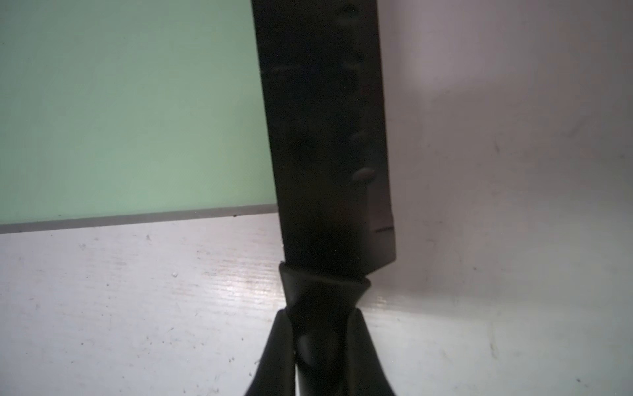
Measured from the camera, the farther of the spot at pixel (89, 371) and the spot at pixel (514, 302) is the spot at pixel (89, 371).
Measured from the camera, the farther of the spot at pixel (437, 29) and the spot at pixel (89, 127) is the spot at pixel (89, 127).
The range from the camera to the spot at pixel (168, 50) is 4 in.
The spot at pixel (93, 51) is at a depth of 4 in.
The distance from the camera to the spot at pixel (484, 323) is 4 in.
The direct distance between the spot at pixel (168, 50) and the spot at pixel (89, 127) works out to 2 in.
